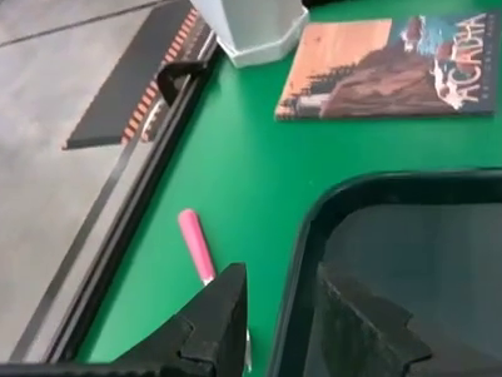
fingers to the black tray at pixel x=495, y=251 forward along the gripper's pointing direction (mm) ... 161
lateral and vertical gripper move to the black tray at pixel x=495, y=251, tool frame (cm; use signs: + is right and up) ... [+16.7, -6.9]
